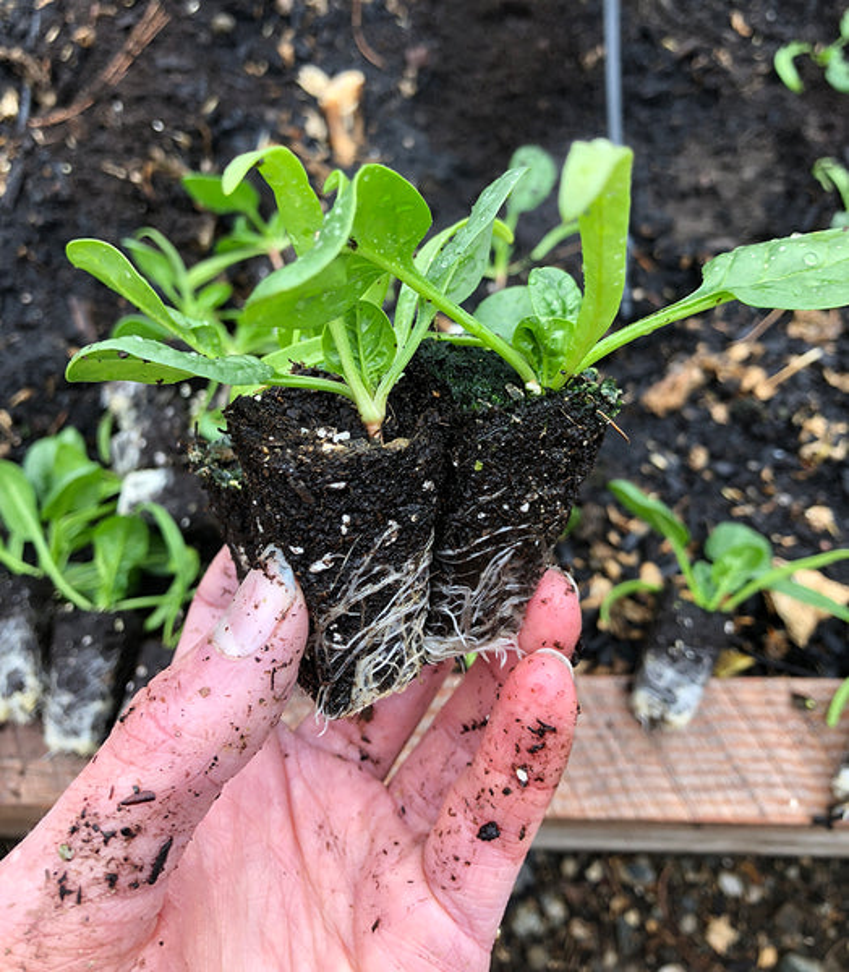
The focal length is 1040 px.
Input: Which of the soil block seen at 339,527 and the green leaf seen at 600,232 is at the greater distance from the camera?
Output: the soil block
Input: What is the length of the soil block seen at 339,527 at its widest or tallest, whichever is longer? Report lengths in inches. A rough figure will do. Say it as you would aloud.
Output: two inches
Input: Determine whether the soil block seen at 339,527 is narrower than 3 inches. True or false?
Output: true
